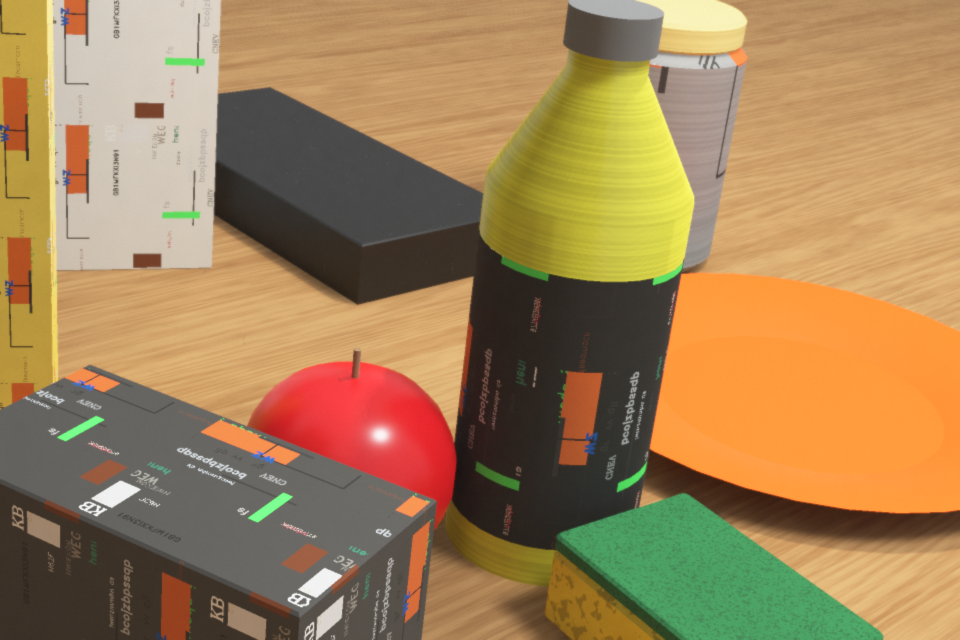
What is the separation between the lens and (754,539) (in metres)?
0.546

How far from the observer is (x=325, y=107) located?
3.189ft

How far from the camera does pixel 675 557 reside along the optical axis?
1.538 ft

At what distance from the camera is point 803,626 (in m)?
0.442

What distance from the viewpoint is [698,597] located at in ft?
1.477

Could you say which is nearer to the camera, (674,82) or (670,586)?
(670,586)

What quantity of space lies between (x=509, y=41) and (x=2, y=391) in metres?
0.717

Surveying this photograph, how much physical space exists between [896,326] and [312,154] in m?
0.317

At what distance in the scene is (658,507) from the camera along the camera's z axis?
0.495 m

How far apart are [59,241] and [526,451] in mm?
305

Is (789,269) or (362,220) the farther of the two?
(789,269)

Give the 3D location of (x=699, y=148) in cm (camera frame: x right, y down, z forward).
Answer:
(11.0, -8.6, 73.7)

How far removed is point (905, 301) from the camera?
775mm

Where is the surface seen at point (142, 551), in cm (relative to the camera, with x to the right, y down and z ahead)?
(-8.4, 5.8, 36.4)

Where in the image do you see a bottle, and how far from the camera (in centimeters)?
(570, 302), 45.9 centimeters

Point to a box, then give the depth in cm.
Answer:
(339,199), 73.2 cm

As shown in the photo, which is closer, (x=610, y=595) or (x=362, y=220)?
(x=610, y=595)

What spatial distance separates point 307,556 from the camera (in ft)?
1.201

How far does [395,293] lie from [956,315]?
0.969 feet
